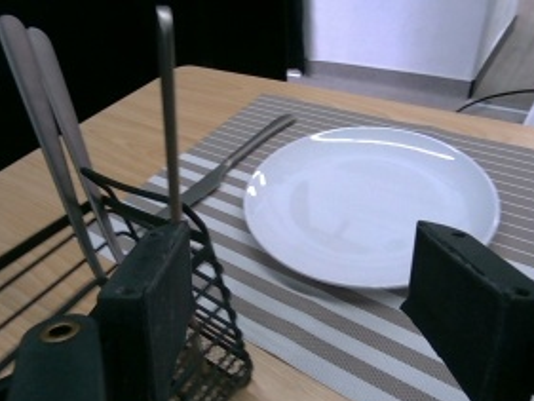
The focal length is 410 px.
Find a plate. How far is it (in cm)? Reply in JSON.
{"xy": [371, 200], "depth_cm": 35.1}
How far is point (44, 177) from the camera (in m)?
0.458
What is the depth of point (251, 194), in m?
0.358
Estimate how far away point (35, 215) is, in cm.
40.7
